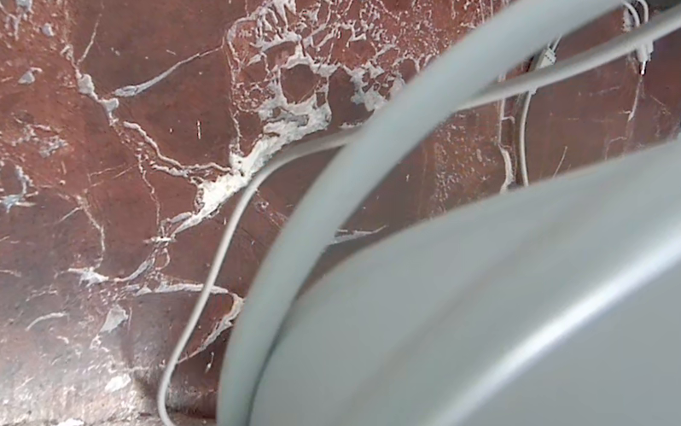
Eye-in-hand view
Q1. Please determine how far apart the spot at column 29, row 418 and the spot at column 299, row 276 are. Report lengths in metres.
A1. Around 0.233 metres.

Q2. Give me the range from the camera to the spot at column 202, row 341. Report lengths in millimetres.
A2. Around 309 millimetres.

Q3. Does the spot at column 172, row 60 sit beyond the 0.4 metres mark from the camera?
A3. No.

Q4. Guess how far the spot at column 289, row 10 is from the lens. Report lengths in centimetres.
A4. Around 29.7 centimetres.

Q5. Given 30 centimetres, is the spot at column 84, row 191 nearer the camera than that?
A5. Yes.

